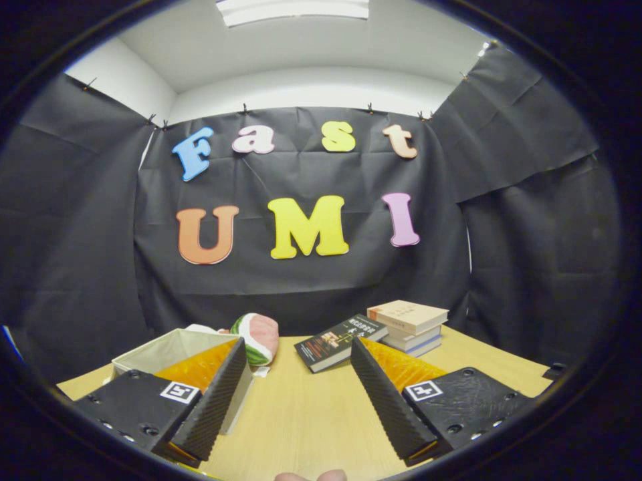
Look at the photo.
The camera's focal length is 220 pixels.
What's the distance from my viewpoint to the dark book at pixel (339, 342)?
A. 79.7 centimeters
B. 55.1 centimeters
B
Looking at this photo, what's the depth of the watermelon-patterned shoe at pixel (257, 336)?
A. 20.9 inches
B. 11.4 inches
A
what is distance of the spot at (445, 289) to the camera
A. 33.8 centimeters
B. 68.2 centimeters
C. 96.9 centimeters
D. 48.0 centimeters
C
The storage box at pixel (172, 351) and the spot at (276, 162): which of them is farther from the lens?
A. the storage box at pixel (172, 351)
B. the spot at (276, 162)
B
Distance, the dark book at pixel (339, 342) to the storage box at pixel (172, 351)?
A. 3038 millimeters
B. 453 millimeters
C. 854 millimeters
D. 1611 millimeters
B
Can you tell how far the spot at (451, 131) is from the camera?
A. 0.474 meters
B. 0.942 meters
B
